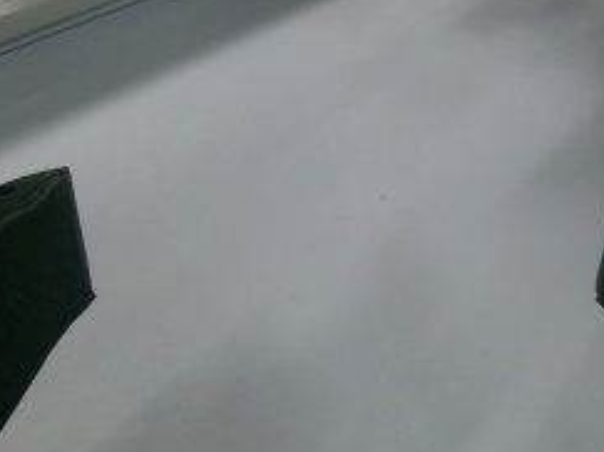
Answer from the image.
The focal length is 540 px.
Input: Find the depth of the surface at (93, 217). (Unit: mm)
Output: The camera sees the surface at (93, 217) at a depth of 162 mm.
Input: How much farther from the camera is the surface at (167, 11) than the surface at (205, 356) (mm)?
Output: Relative to the camera, the surface at (167, 11) is deeper than the surface at (205, 356) by 89 mm.
Input: Give me the depth of the surface at (90, 50). (Unit: mm)
Output: Along the camera's viewing axis, the surface at (90, 50) is 208 mm out.
Input: Could you work out the distance between the surface at (93, 217) and the surface at (418, 403) (mm)?
Output: In the real scene, the surface at (93, 217) and the surface at (418, 403) are separated by 107 mm, point to point.
Input: Measure how far the surface at (167, 11) and the surface at (205, 356) are from each other. (Unit: mm)
Output: distance from the surface at (167, 11) to the surface at (205, 356) is roughly 158 mm
